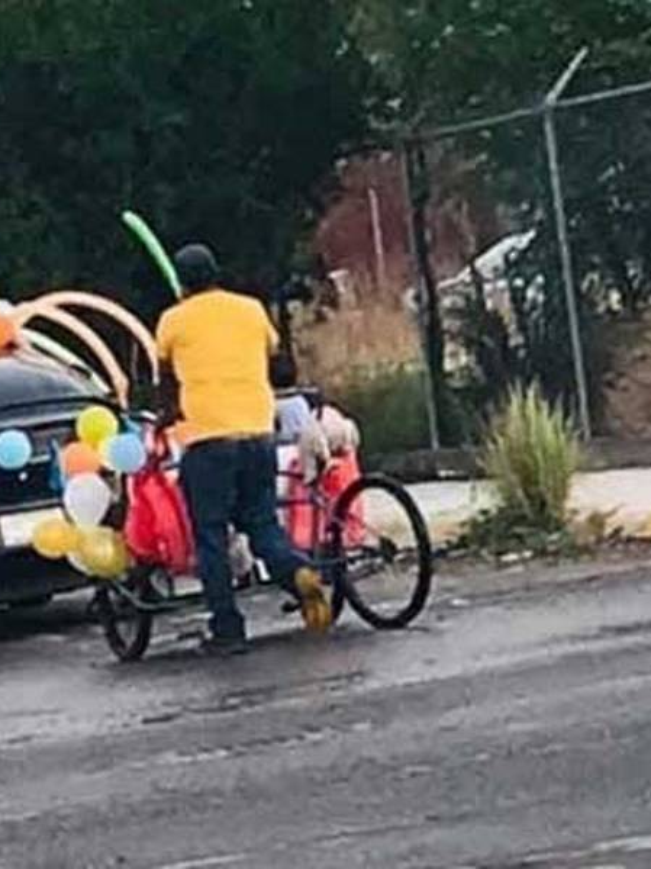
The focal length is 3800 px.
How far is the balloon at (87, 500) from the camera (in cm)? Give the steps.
Edges: (87, 473), (87, 527)
Actual size ~ 23.8 cm
Size in pixels = 527 - 473 = 54 px
Distance = focal length * actual size / size in pixels = 3800 * 23.8 / 54 = 1674.8 cm
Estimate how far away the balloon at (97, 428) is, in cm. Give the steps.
Edges: (75, 426), (119, 426)
Actual size ~ 20.5 cm
Size in pixels = 119 - 75 = 44 px
Distance = focal length * actual size / size in pixels = 3800 * 20.5 / 44 = 1770.5 cm
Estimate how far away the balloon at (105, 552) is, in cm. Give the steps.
Edges: (70, 557), (131, 557)
Actual size ~ 26.2 cm
Size in pixels = 131 - 70 = 61 px
Distance = focal length * actual size / size in pixels = 3800 * 26.2 / 61 = 1632.1 cm
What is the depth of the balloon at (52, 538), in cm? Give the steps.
Edges: (31, 537), (79, 537)
Actual size ~ 21.3 cm
Size in pixels = 79 - 31 = 48 px
Distance = focal length * actual size / size in pixels = 3800 * 21.3 / 48 = 1686.2 cm
